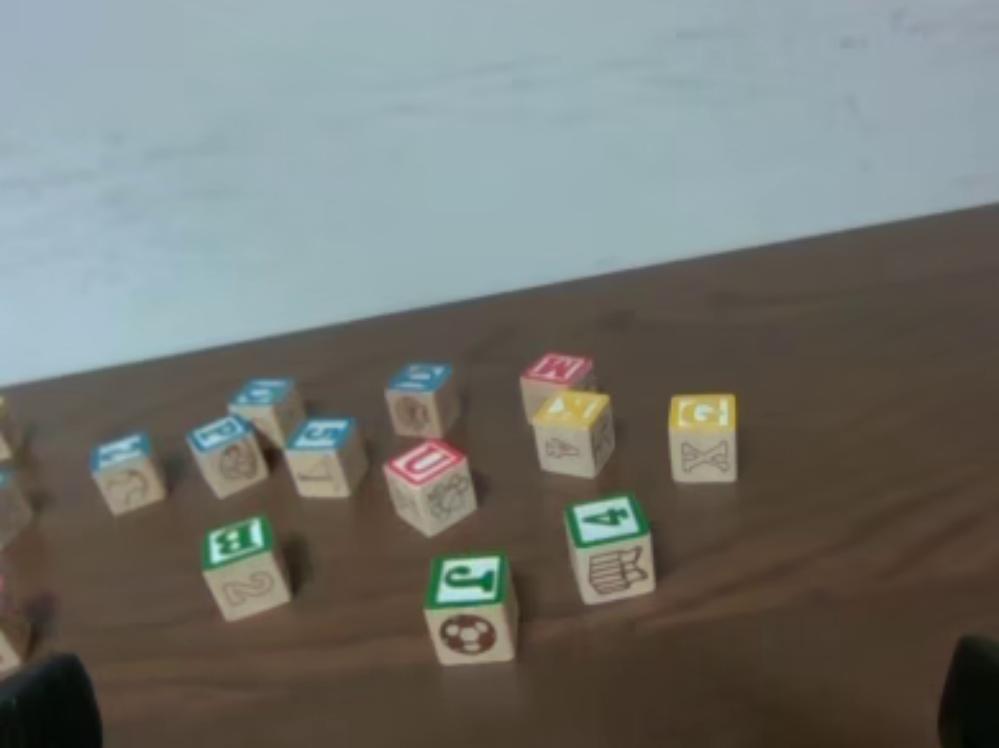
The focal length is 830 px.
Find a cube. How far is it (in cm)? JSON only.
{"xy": [610, 546], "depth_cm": 32.1}
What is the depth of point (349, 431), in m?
0.425
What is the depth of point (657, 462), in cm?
40.8
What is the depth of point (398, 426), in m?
0.466
